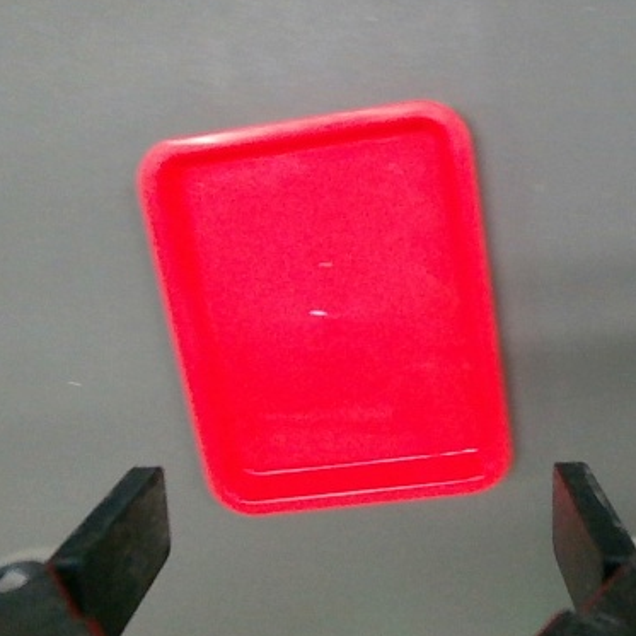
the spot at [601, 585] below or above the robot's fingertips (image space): below
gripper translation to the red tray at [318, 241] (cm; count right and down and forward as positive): -6.3, -4.2, 39.7
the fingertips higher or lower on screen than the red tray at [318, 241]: lower
